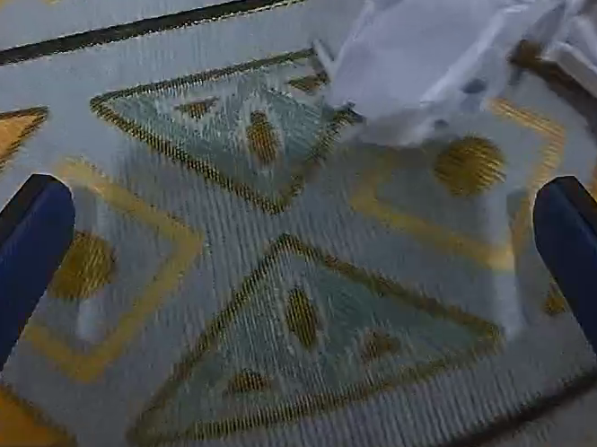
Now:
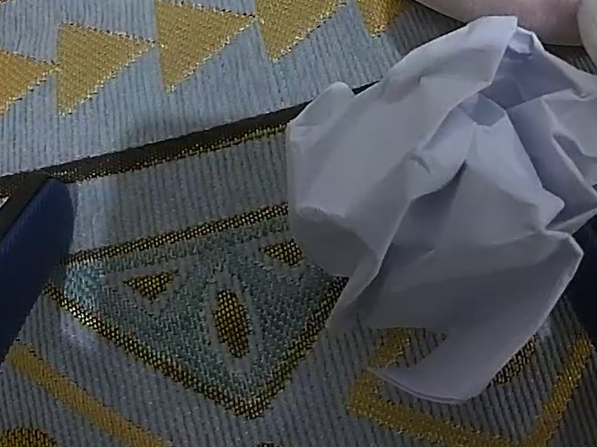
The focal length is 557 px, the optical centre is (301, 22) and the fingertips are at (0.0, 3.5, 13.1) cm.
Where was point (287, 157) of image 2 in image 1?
[308, 16]
